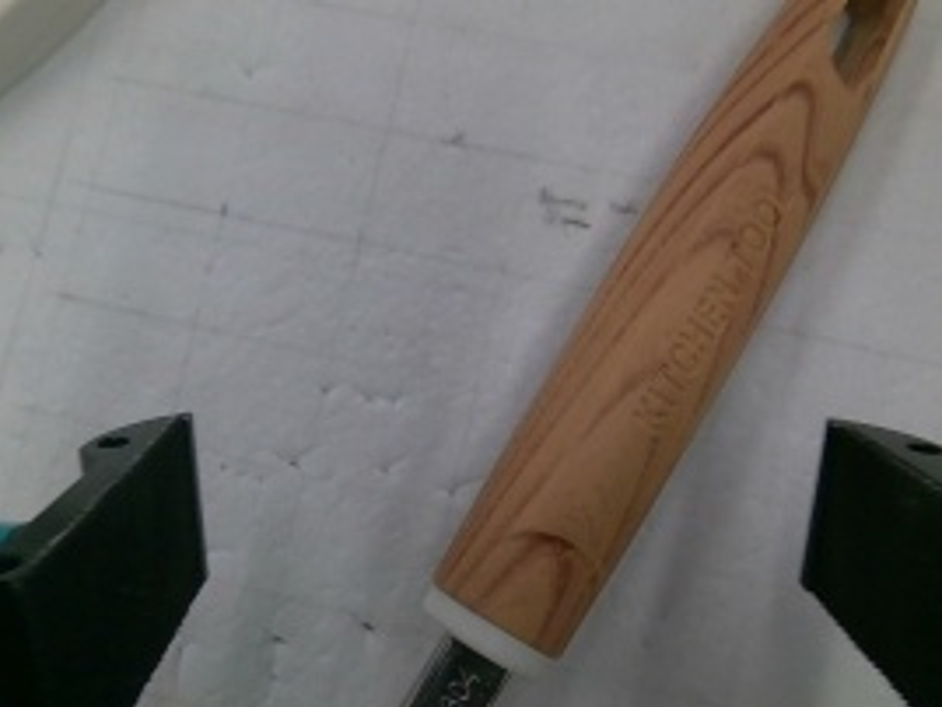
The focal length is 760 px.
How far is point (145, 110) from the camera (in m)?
0.130
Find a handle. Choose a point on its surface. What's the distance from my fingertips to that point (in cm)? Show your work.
Where the fingertips would meet: pixel (495, 470), depth ≈ 11.4 cm
Handle: pixel (604, 435), depth ≈ 9.8 cm
Forward = object depth − fingertip depth = 9.8 − 11.4 = -1.6 cm
Right of the fingertips ≈ 1.3 cm
Down from the fingertips ≈ -0.5 cm
Total distance = √(forward² + right² + down²) = √((-1.6)² + 1.3² + (-0.5)²) = 2.1 cm
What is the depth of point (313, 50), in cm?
12.9
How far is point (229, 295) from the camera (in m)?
0.126
